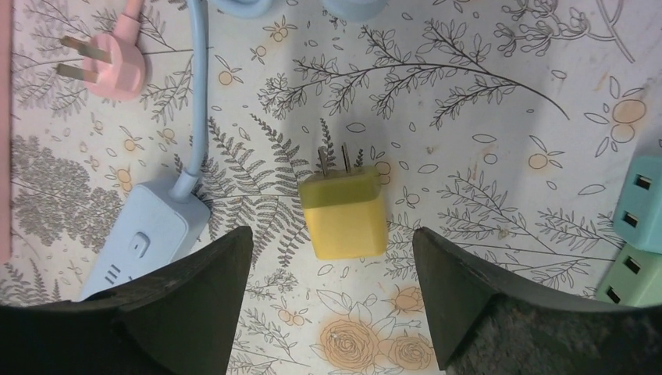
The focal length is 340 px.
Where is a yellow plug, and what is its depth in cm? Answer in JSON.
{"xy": [341, 194], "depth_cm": 17.1}
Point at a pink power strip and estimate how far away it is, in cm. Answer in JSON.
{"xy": [3, 205], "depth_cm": 26.5}
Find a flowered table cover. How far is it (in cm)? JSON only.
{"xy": [488, 97], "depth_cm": 16.7}
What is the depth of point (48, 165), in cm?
25.1
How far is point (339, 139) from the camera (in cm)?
19.1
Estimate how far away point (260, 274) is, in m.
0.230
